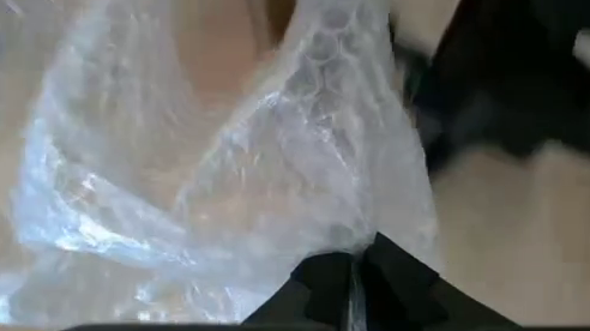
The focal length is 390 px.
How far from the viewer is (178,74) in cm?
33.1

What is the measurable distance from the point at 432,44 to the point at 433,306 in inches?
12.73

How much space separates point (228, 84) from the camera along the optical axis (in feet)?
1.08

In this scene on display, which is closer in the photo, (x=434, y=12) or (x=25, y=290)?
(x=25, y=290)

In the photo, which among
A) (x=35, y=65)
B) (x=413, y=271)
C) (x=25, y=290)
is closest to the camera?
(x=413, y=271)

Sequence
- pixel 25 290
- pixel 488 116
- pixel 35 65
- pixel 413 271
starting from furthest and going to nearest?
pixel 35 65 → pixel 25 290 → pixel 488 116 → pixel 413 271

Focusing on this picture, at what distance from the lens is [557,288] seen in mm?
266

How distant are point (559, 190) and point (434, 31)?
0.17 metres

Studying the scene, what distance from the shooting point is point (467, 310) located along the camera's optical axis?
60 millimetres

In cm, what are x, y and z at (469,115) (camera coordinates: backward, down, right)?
(-19.7, -2.6, 9.1)

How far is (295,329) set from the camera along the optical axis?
3.4cm

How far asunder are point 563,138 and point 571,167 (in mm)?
151

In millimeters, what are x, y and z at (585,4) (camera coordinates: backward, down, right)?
(-137, -59, 107)

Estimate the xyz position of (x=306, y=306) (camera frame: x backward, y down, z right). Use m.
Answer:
(-0.062, 0.023, 0.002)

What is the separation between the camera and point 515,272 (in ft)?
0.89

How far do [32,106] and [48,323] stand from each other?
17.4cm

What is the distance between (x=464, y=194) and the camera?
0.959ft

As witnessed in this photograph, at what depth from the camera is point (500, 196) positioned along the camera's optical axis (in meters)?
0.29

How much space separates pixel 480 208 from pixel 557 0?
182 millimetres

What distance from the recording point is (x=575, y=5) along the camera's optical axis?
13.8 cm

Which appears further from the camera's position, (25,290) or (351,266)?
(25,290)

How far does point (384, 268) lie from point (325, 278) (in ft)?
0.04

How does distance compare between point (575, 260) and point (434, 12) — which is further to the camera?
point (434, 12)
